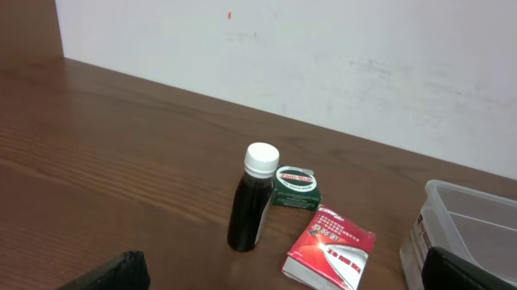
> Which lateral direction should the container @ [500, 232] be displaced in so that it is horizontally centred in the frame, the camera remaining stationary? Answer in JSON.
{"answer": "left"}
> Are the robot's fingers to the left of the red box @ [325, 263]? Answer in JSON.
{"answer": true}
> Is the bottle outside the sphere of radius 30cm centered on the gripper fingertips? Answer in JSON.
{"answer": false}
